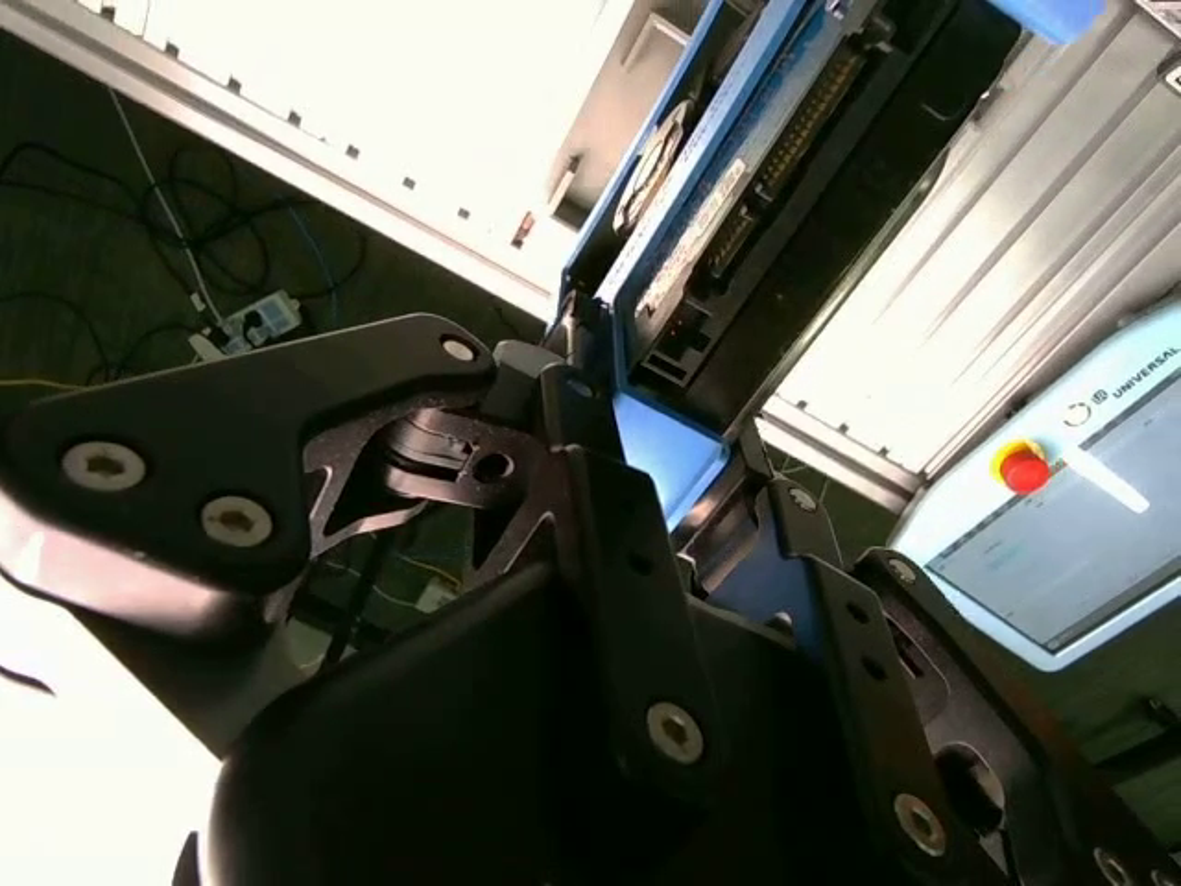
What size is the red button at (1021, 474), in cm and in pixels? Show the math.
Physical size: about 2.9 cm
Opposite edges: (1009, 487), (1040, 455)
Size in the image = sqrt((1040 - 1009)^2 + (487 - 455)^2) = 45 px
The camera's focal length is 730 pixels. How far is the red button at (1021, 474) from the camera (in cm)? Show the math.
Depth = focal length * physical size / size in the image = 730 * 2.9 / 45 = 47.0 cm
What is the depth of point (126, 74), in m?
0.447
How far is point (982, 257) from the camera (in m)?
0.481
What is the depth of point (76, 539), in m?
0.061
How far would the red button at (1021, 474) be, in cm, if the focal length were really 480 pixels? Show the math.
Depth = focal length * physical size / size in the image = 480 * 2.9 / 45 = 30.9 cm
